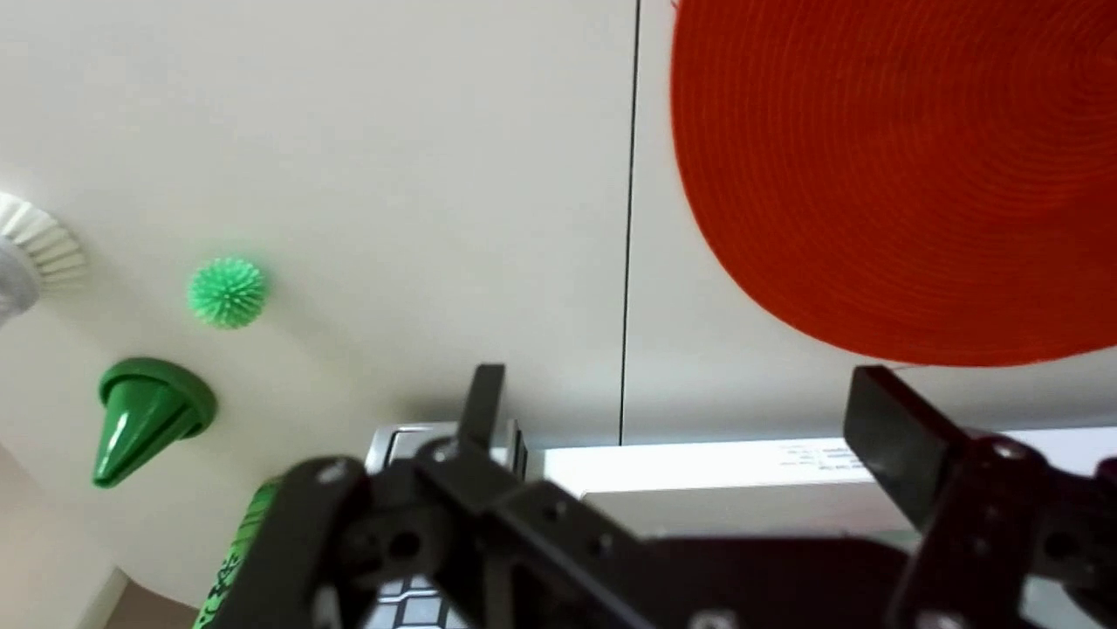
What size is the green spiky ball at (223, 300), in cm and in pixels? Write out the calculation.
Actual size ≈ 4.0 cm
Edge pixels: (211, 325), (244, 258)
Size in pixels = √((244 − 211)² + (325 − 258)²) = 75 px
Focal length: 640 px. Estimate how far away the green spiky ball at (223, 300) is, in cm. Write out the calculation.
Depth = focal length × actual size / size in pixels = 640 × 4.0 / 75 = 34.1 cm
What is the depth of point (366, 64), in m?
0.287
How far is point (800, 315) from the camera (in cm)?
36.2
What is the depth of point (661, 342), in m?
0.385
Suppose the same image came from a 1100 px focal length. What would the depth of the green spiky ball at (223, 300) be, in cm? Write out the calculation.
Depth = focal length × actual size / size in pixels = 1100 × 4.0 / 75 = 58.7 cm
